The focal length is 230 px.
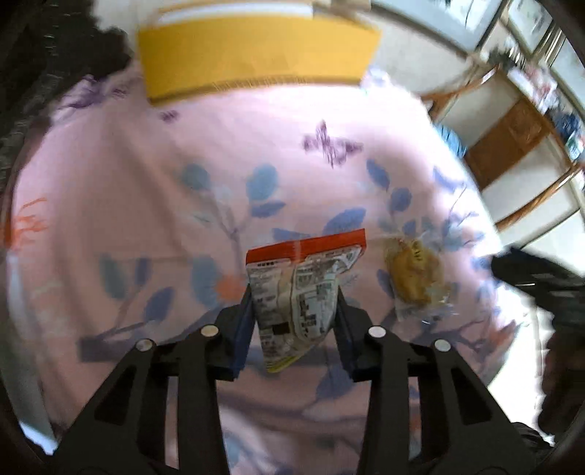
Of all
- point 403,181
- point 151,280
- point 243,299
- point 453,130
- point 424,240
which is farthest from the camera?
point 453,130

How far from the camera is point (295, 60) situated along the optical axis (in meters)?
0.235

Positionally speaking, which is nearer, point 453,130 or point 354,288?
point 354,288

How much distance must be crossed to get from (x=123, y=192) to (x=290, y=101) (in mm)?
230

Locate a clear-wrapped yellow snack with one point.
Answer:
[415, 278]

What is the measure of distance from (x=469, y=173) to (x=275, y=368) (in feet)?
3.334

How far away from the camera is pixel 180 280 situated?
150 mm

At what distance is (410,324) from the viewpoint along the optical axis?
0.166 metres

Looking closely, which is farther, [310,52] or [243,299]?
[310,52]

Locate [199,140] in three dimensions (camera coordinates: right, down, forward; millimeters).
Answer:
(-98, -99, 210)

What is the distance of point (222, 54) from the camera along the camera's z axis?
0.196 meters

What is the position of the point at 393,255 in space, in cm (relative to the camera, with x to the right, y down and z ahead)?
(9.4, 2.0, 19.2)

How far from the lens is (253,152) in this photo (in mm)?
213

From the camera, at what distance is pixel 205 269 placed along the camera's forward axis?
158 millimetres

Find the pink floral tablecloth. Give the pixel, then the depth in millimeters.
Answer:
(128, 175), 178 millimeters

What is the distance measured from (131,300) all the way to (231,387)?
98 millimetres

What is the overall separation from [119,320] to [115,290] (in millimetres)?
24

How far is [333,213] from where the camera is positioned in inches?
7.82

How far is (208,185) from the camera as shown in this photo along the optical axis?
0.189 m
